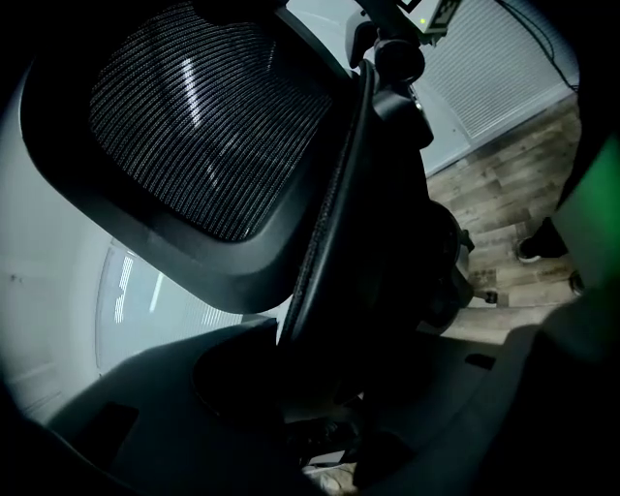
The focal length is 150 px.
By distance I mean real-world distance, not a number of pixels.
Euclidean the spot at column 200, row 257–the spot at column 196, row 248 = 0.4 inches
the spot at column 287, row 225 depth value = 5.9 inches
the spot at column 196, row 248 distance to camera = 5.5 inches
the spot at column 200, row 257 z-depth = 5.5 inches
